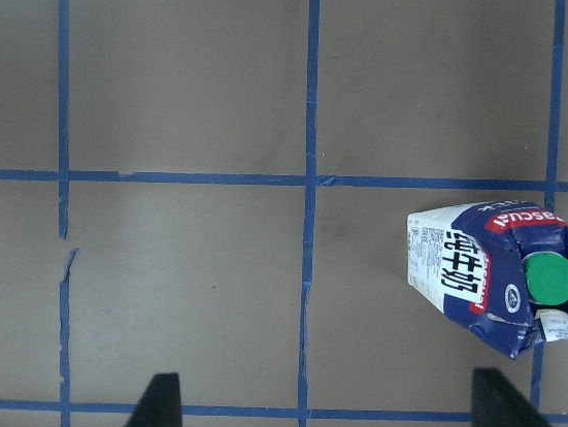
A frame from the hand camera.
Pixel 224,331 is at a depth of 489 mm.
Looking through the camera, pixel 24,80 is about 470 mm away.
The camera sees pixel 319,239 at a depth of 479 mm.
From pixel 136,361 to pixel 362,383 it is 232 mm.
Along the camera's viewing axis, pixel 362,383 is 492 mm out.
The distance between the lens and pixel 495,141 is 468 mm.
The scene depth at pixel 274,88 is 466 mm.
